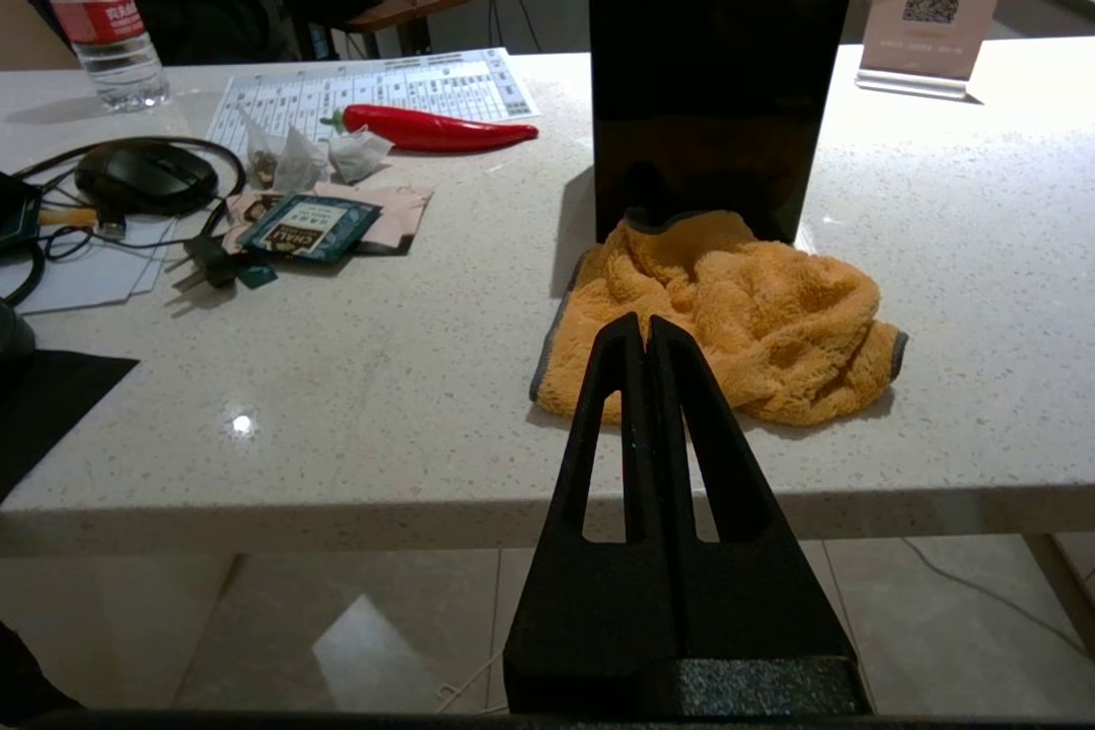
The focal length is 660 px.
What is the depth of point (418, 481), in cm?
29.7
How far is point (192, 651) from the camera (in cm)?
106.7
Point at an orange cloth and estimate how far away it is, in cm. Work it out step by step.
Position in the image: (773, 305)
Edges: (560, 311), (886, 323)
Size in the image = √((886 - 560)² + (323 - 311)²) = 326 px
True size ≈ 17.2 cm
Depth = focal length · true size / size in the image = 660 · 17.2 / 326 = 34.8 cm
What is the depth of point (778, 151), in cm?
39.7
